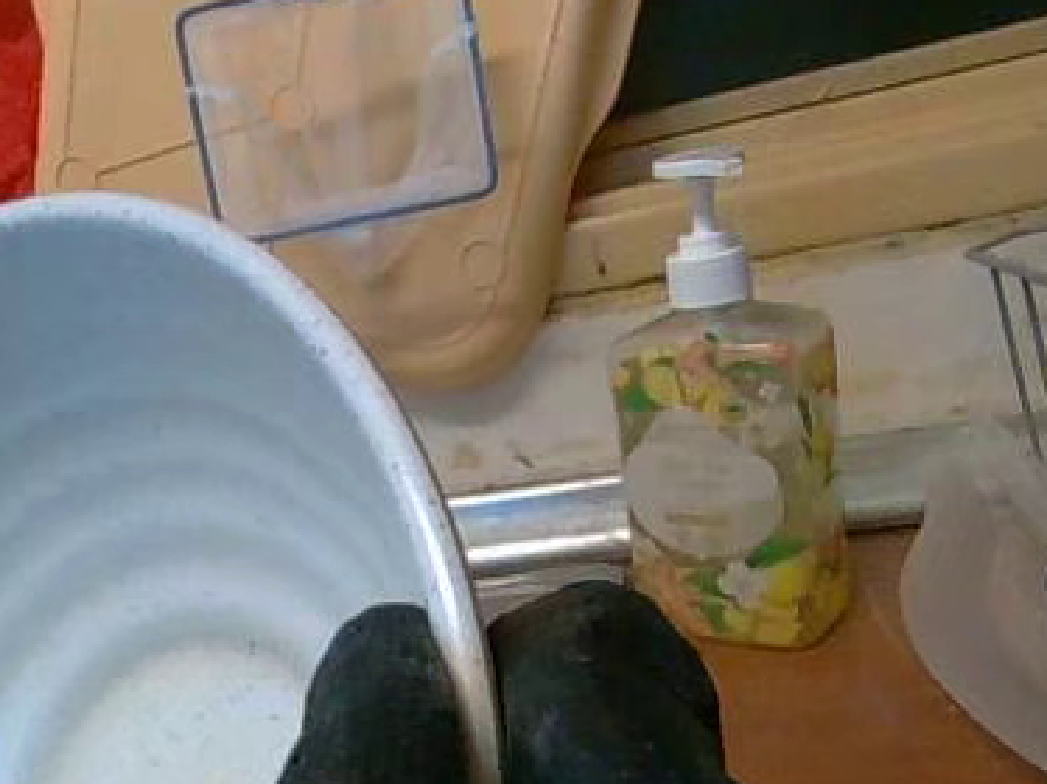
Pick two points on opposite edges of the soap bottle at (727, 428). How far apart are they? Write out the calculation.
Real size ≈ 18.2 cm
Endpoints: (710, 151), (741, 643)
Apparent size = √((741 − 710)² + (643 − 151)²) = 493 px
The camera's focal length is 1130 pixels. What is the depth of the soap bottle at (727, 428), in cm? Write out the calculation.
Depth = focal length × real size / apparent size = 1130 × 18.2 / 493 = 41.7 cm
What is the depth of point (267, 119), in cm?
49.5
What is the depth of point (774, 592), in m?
0.42
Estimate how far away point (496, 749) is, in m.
0.08
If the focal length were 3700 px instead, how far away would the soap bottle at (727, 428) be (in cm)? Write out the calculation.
Depth = focal length × real size / apparent size = 3700 × 18.2 / 493 = 136.6 cm
